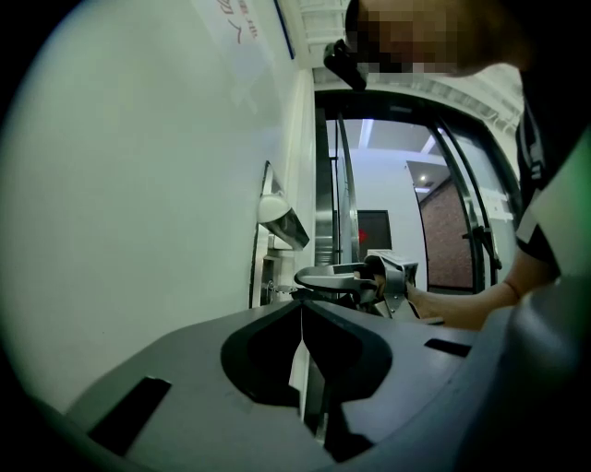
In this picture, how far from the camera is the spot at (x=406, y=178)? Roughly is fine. 3058mm.
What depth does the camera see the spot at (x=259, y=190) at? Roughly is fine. 194mm.
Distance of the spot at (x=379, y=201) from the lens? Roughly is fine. 3102mm.
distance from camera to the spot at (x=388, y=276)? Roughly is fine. 154mm.
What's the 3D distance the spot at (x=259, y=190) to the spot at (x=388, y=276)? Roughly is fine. 211mm.
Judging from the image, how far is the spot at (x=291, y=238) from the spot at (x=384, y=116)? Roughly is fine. 1400mm.
